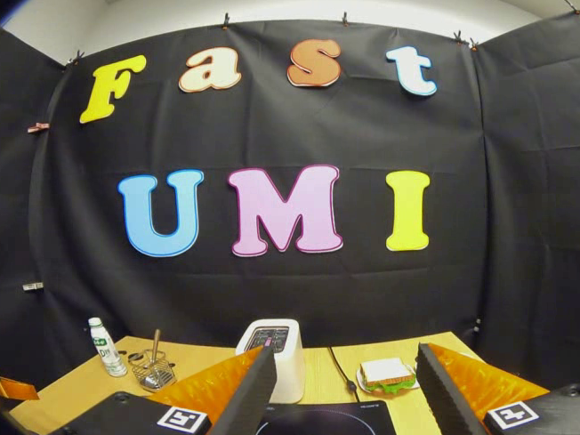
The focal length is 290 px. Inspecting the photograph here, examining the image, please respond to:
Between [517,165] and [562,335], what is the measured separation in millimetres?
717

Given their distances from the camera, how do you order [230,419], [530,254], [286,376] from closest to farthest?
1. [230,419]
2. [286,376]
3. [530,254]

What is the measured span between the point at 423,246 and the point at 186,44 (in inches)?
50.80

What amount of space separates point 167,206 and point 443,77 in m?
1.193

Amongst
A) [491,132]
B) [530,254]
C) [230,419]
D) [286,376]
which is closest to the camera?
[230,419]

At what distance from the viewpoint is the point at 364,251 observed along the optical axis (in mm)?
909

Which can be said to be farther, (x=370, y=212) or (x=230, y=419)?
(x=370, y=212)

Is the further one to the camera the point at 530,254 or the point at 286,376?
the point at 530,254

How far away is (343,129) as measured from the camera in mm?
909

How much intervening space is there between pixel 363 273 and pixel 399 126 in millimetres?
600

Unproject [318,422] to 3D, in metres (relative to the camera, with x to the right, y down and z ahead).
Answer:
(0.029, 0.414, 0.386)

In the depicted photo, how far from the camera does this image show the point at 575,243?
0.533 meters

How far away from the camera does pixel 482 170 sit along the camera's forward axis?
92.1 centimetres

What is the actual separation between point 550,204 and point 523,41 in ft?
2.569

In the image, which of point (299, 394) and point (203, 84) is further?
point (203, 84)

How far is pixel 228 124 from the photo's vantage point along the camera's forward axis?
0.908 metres

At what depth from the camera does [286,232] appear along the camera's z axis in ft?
2.976

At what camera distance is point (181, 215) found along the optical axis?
2.972 feet

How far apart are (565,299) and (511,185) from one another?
0.513m

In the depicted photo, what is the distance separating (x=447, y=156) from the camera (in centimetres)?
91.9

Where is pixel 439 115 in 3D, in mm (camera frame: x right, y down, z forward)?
(552, -455, 922)

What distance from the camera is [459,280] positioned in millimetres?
914

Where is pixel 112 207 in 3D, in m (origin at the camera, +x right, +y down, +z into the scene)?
(-0.642, -0.041, 0.878)
